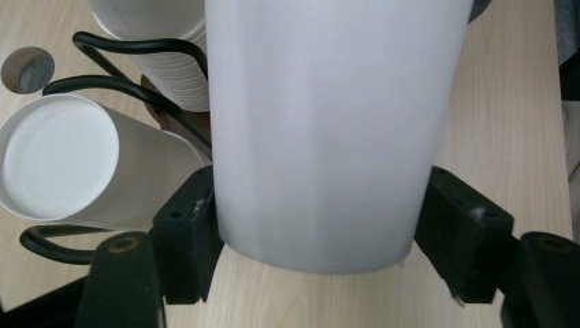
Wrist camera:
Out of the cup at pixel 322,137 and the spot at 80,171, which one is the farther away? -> The spot at 80,171.
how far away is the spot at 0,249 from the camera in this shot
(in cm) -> 25.5 cm.
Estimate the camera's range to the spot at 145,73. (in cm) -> 20.3 cm.
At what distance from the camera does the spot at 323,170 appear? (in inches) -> 2.2 in.
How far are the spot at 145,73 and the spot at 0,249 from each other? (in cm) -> 20.9 cm.
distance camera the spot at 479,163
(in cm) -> 27.1 cm.
